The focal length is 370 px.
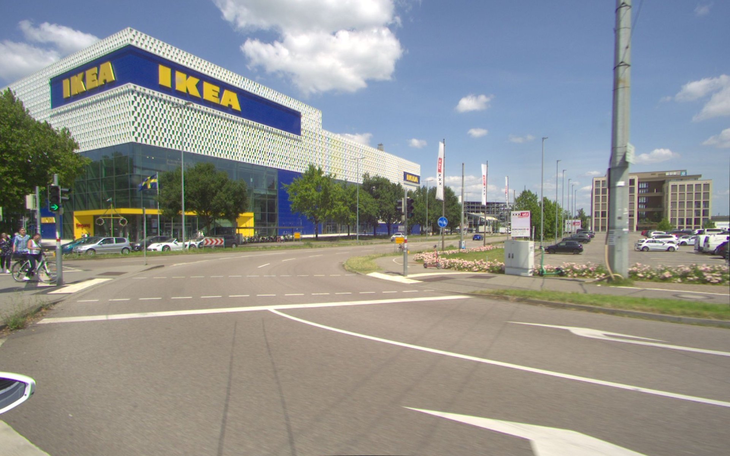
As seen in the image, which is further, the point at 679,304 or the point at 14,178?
the point at 14,178

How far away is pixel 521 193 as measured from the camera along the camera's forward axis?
239ft

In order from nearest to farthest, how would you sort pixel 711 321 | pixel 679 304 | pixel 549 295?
pixel 711 321 → pixel 679 304 → pixel 549 295

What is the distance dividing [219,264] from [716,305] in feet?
69.0

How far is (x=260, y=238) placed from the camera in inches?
2483

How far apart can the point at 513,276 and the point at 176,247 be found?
29415 mm

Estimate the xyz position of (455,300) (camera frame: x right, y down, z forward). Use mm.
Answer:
(2324, 1633, 9665)

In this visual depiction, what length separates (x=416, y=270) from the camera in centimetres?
1835

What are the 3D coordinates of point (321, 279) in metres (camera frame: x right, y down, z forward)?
(-1.78, 1.72, 15.11)

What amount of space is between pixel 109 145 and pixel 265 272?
2387 inches

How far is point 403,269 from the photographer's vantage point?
749 inches

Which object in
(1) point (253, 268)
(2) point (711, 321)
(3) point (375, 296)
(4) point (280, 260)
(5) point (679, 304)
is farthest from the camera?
(4) point (280, 260)

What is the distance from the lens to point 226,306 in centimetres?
856

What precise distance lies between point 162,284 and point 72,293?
8.61 feet

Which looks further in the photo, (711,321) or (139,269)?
(139,269)

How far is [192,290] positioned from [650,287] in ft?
42.8

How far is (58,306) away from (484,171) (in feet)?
154

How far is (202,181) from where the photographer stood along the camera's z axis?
153ft

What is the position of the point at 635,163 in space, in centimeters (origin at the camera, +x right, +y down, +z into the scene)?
(785, -198, 1084)

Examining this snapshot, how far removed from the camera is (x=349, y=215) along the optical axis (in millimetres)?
79210

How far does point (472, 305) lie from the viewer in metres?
8.88

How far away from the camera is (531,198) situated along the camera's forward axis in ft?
233

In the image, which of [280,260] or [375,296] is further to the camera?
[280,260]
